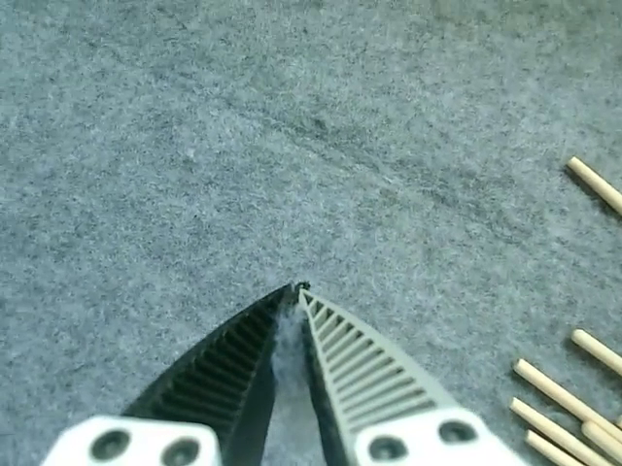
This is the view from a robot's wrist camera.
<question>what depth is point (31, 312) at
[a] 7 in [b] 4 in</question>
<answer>a</answer>
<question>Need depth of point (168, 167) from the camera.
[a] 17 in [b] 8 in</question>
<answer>b</answer>
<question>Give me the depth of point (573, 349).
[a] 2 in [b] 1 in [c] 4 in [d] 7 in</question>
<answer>d</answer>
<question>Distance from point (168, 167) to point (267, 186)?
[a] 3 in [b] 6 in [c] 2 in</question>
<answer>c</answer>
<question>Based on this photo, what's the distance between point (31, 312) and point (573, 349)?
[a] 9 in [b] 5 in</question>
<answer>a</answer>
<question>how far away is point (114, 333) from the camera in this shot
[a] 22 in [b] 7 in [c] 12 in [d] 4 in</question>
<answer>b</answer>
